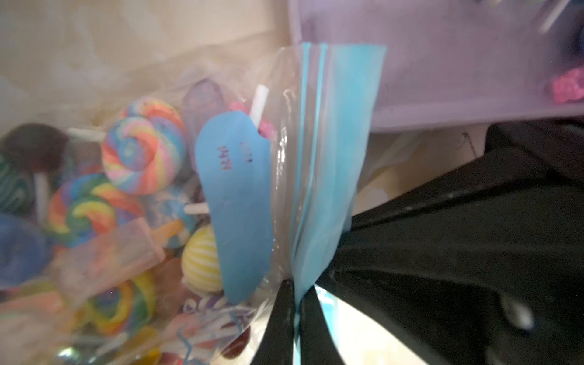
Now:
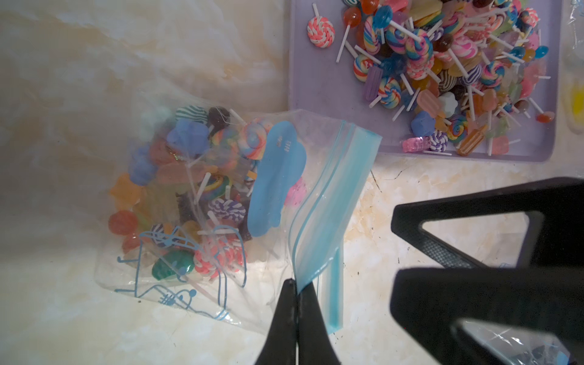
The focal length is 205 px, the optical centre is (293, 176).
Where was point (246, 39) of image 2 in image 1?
out of view
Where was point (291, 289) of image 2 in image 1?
on the gripper
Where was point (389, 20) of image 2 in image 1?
out of view
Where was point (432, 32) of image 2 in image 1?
out of view
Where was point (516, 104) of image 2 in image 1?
out of view
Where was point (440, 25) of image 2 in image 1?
out of view
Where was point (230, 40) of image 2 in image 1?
out of view
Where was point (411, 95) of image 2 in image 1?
out of view
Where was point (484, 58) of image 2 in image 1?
out of view
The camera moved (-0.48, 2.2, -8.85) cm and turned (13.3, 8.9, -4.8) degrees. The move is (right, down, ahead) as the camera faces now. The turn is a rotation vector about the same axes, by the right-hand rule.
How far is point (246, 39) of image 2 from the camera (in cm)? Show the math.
Match in image 1: out of view, so can't triangulate
Estimated depth ≈ 15.7 cm
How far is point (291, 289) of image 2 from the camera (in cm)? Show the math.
Match in image 1: it moves with the camera, so can't triangulate
Estimated depth ≈ 8.4 cm
